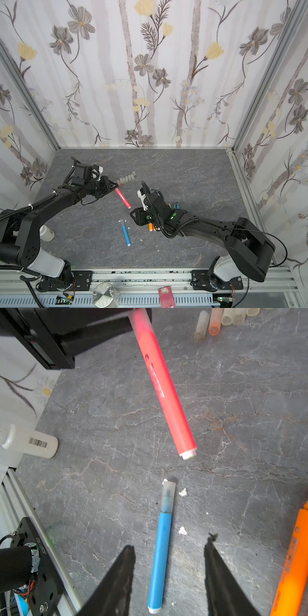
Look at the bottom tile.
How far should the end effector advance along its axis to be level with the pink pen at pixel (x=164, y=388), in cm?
8.4 centimeters

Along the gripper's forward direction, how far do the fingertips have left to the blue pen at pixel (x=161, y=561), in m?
0.062 meters

